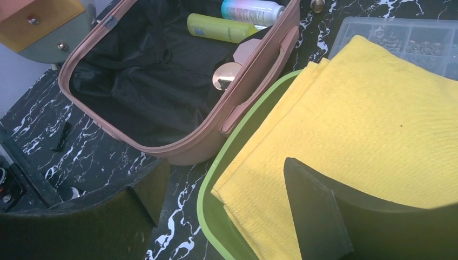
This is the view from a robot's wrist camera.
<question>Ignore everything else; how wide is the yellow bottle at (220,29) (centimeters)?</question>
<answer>Approx. 4.1 cm.</answer>
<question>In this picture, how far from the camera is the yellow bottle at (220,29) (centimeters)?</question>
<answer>Approx. 47.3 cm.</answer>
